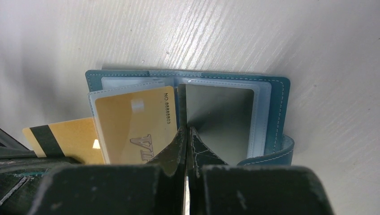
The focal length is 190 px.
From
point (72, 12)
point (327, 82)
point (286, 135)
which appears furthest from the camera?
point (72, 12)

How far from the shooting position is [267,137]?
13.9 cm

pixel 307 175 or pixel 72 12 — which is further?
pixel 72 12

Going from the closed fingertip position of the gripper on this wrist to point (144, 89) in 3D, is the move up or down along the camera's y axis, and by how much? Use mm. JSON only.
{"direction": "up", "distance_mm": 31}

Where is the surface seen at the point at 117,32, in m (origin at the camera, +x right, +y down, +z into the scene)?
(-0.057, -0.061, 0.154)

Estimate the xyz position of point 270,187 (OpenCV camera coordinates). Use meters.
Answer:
(0.013, 0.013, 0.031)

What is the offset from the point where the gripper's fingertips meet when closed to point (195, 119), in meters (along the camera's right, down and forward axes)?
(0.007, -0.008, 0.002)

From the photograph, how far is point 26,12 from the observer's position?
0.180 m

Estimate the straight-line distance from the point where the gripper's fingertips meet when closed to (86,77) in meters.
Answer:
0.102

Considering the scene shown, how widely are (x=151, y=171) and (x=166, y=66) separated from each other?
0.125 meters

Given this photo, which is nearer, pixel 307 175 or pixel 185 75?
pixel 307 175

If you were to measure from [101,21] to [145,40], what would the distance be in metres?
0.042

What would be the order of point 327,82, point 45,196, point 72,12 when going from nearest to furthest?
point 45,196 → point 327,82 → point 72,12

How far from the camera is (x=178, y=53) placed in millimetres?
143

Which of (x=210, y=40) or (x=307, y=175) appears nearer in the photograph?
(x=307, y=175)

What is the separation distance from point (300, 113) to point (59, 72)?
21.9cm

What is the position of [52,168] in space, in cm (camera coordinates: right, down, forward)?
(-9.7, 4.3, 13.7)

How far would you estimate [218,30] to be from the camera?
0.128 m

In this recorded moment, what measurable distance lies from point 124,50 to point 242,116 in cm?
10.7

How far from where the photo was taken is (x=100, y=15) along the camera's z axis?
0.506 feet

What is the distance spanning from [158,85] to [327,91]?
111 mm

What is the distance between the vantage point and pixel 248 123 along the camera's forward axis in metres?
0.140

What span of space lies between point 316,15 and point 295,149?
8.8 centimetres

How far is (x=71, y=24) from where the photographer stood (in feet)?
0.549

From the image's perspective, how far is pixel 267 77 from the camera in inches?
4.95

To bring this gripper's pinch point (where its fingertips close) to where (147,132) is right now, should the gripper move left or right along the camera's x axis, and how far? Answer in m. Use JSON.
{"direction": "left", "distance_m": 0.029}

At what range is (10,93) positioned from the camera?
9.30 inches
